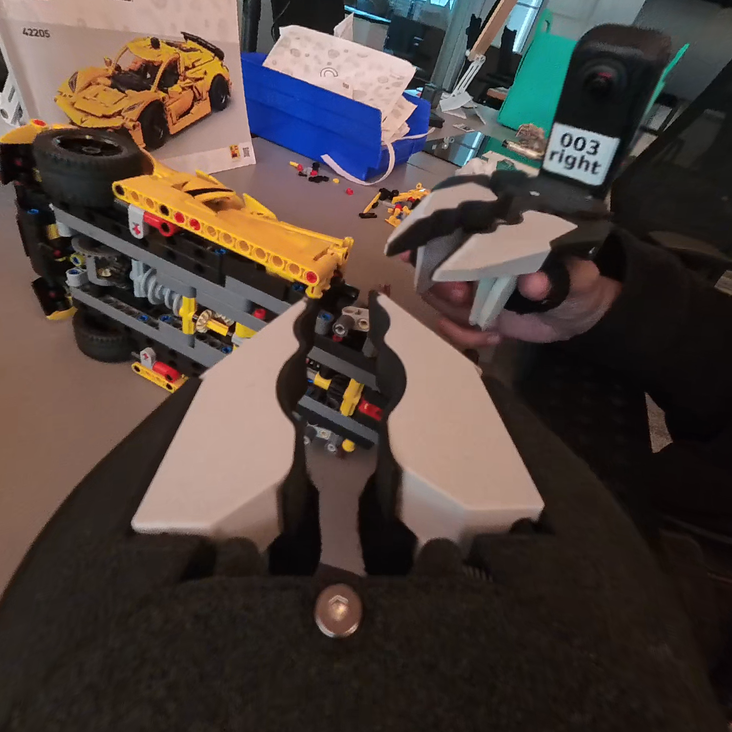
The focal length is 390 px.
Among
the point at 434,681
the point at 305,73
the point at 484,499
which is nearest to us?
the point at 434,681

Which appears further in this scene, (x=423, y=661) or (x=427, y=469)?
(x=427, y=469)

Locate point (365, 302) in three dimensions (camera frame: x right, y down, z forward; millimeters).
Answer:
(-2, -61, 359)

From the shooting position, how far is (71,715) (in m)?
0.04

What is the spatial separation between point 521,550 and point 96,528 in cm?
6.6

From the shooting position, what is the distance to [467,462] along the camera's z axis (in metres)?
0.08

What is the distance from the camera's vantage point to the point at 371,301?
5.28 inches

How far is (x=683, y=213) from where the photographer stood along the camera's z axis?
3.506 ft

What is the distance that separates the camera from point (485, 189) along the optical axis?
0.23m

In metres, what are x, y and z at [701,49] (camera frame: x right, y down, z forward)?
(3.905, -3.738, 4.510)

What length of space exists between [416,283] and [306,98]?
470mm

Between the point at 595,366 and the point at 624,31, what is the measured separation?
0.772ft

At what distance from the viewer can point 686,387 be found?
333 mm

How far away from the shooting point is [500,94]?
2.41 m

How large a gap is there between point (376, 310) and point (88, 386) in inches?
7.80

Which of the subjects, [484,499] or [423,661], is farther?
[484,499]

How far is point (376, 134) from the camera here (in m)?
0.53
